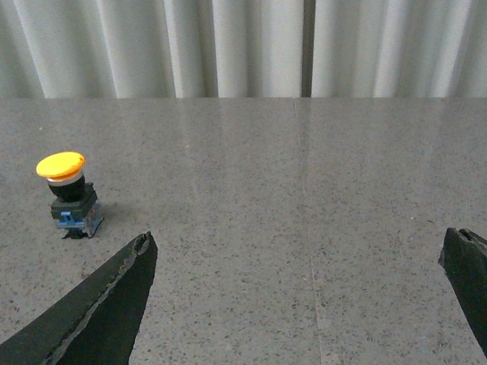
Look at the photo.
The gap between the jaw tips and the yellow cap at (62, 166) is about 27.4 cm.
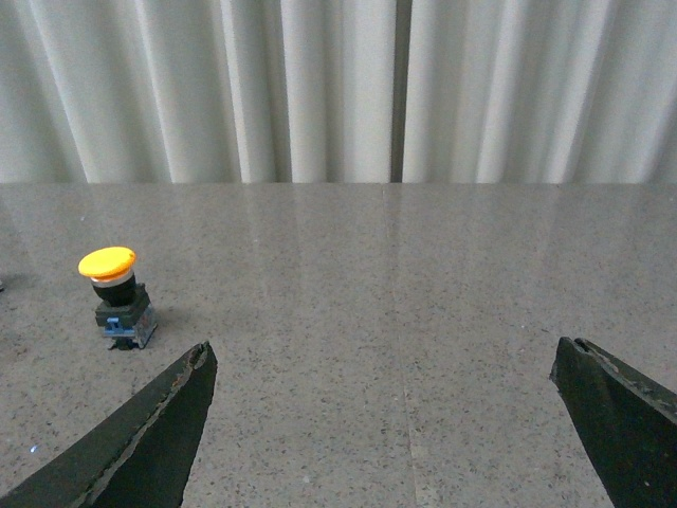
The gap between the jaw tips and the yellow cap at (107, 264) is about 27.3 cm.
